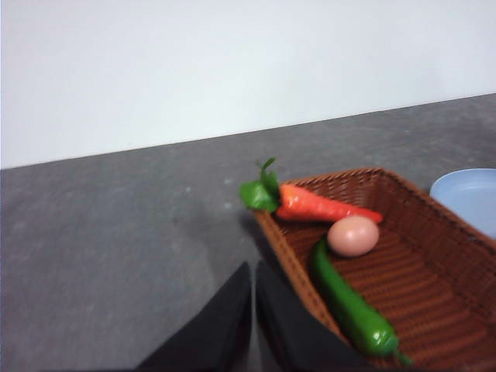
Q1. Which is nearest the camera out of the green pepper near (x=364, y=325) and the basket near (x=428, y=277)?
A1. the green pepper

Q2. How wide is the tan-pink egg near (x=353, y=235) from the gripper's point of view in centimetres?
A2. 5.5 cm

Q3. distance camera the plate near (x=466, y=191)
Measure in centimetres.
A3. 52.6 cm

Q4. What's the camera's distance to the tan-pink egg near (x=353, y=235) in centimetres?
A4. 37.6 cm

